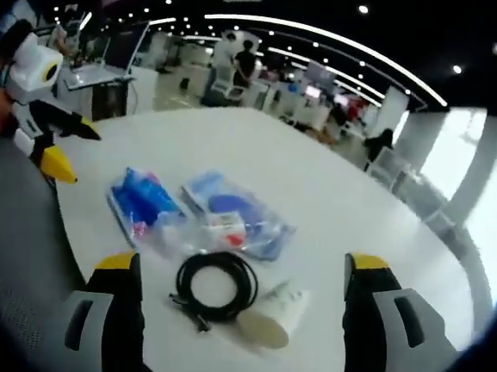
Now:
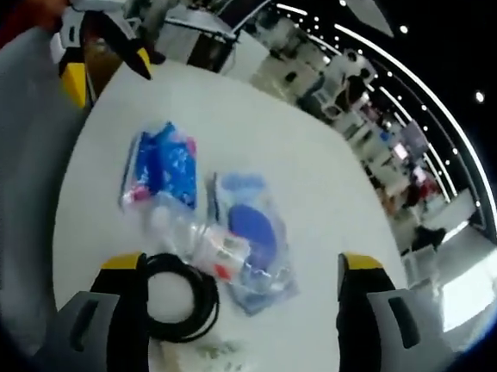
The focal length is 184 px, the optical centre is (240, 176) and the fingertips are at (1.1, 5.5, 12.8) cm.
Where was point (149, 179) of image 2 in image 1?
[140, 216]
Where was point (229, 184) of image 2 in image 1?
[196, 188]
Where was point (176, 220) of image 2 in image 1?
[180, 230]
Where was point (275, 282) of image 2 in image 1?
[273, 227]
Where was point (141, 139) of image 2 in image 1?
[113, 193]
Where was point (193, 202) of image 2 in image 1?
[182, 213]
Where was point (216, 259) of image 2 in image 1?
[226, 232]
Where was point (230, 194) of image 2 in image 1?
[201, 194]
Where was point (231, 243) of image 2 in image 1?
[226, 217]
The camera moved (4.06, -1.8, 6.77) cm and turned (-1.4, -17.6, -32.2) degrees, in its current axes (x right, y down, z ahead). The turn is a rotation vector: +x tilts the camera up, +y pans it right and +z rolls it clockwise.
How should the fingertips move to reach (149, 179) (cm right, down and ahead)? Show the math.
In image 1: (140, 216)
Lens distortion: too large to triangulate
Depth by eye: about 22.6 cm
Right of the camera: about -12.3 cm
Down from the camera: about 0.4 cm
Offset = (right, down, depth) - fingertips = (-12.3, 0.4, 22.6) - (1.1, 5.5, 12.8) = (-13.4, -5.1, 9.8) cm
Between the fingers? no
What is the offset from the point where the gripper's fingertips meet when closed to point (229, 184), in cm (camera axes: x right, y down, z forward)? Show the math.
In image 1: (196, 188)
Lens distortion: small
Corrected for the turn = (196, 188) rotated by (1.4, 17.6, 32.2) degrees = (252, 174)
Parallax in x = 252 - 229 = 23 px
Pixels from centre = 252 - 240 = 12 px
Depth = (focal length * move right - pixels from centre * move ahead) / parallax = (184 * 4.06 - 12 * 6.77) / 23 = (747.04 - 81.24) / 23 = 665.8 / 23 = 28.9 cm
Right of the camera = (x - centre x) * depth / focal length = (229 - 240) * 28.9 / 184 = -1.7 cm
Down from the camera = (y - centre y) * depth / focal length = (184 - 176) * 28.9 / 184 = 1.3 cm
Offset = (right, down, depth) - fingertips = (-1.7, 1.3, 28.9) - (1.1, 5.5, 12.8) = (-2.8, -4.2, 16.1) cm
Between the fingers? no
